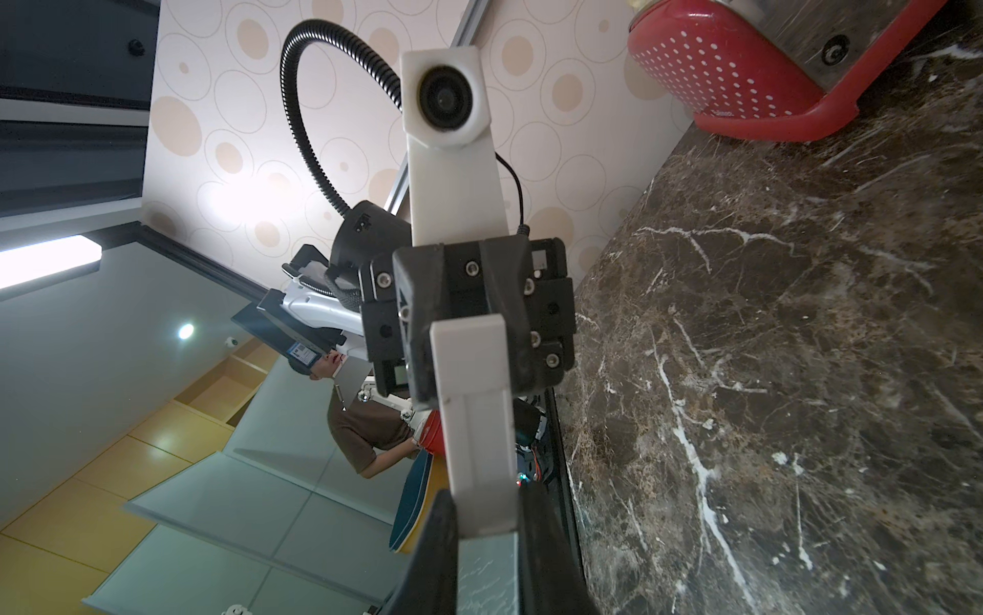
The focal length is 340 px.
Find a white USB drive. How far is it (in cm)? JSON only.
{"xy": [472, 383], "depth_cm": 8.5}
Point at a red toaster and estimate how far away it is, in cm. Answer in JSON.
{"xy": [746, 69], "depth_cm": 30.8}
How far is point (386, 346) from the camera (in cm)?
16.5
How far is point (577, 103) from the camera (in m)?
0.657
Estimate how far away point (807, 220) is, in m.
0.307
